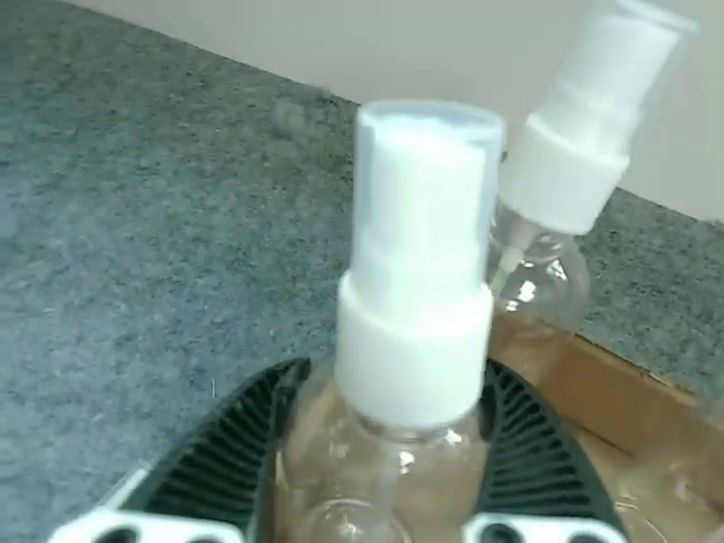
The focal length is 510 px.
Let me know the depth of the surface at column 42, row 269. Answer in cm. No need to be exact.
22
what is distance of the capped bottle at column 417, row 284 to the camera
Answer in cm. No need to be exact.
7
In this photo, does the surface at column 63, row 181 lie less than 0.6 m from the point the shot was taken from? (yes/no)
yes
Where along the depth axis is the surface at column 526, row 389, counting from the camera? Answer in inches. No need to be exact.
4
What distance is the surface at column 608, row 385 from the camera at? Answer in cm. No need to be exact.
17
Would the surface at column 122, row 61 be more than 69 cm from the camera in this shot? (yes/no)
no
